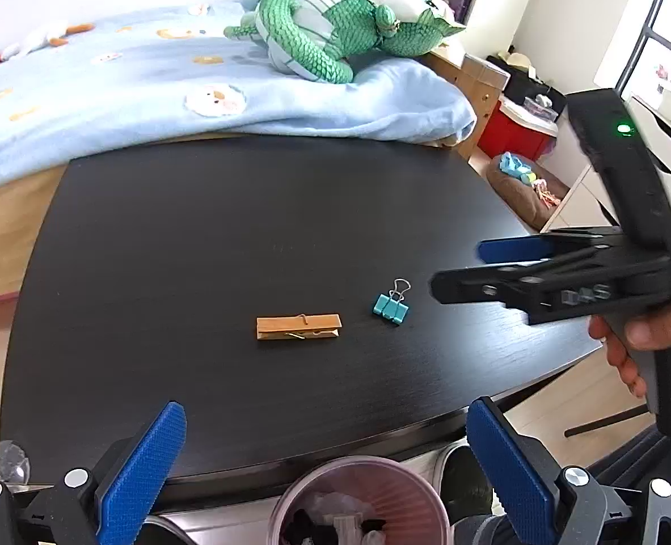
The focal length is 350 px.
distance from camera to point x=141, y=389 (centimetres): 19.6
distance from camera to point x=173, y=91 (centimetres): 40.7
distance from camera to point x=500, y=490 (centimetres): 7.4
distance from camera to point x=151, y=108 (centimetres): 38.2
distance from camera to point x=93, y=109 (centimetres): 35.6
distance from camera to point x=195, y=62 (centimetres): 57.9
